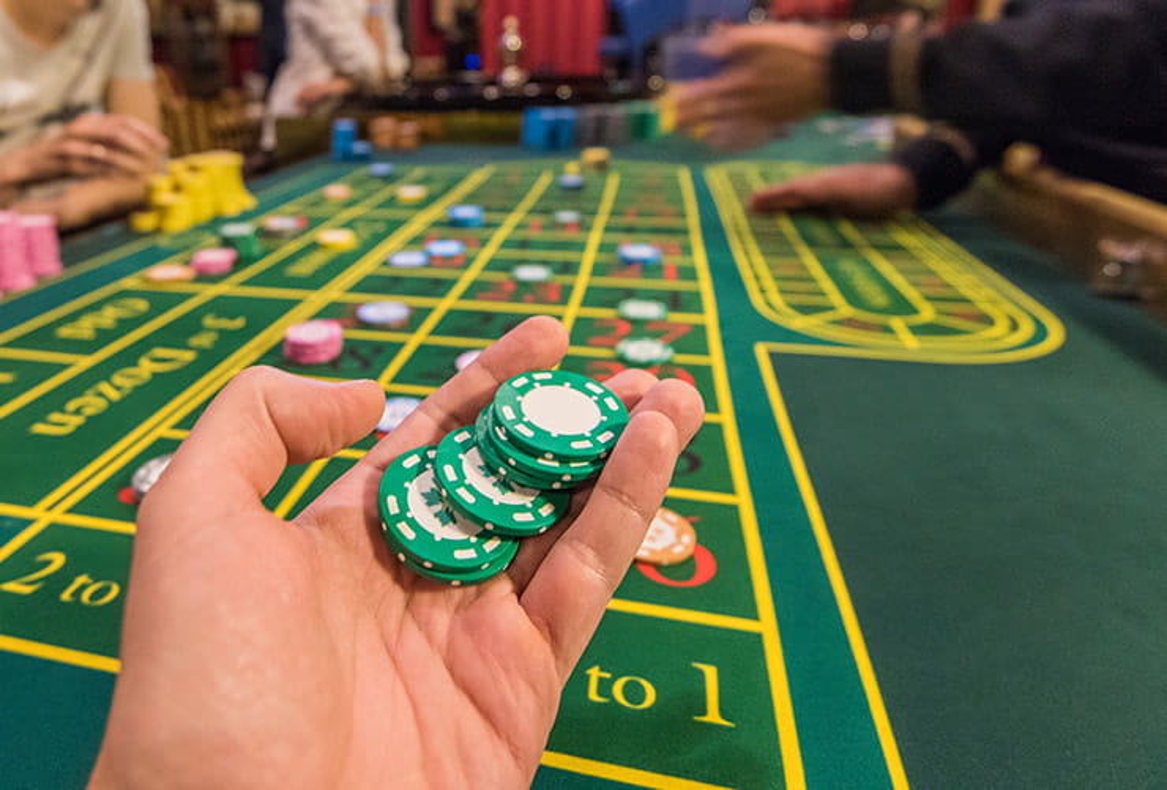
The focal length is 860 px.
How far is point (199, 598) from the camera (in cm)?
18.4
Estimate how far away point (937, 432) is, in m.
0.35
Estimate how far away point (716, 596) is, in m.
0.26
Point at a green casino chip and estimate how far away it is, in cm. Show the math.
Location: (432, 519)
Endpoints: (385, 472), (483, 568)
Apparent size = √((483 − 385)² + (568 − 472)²) = 137 px
Real size ≈ 3.8 cm
Distance from the camera = focal length × real size ÷ apparent size = 860 × 3.8 ÷ 137 = 23.9 cm
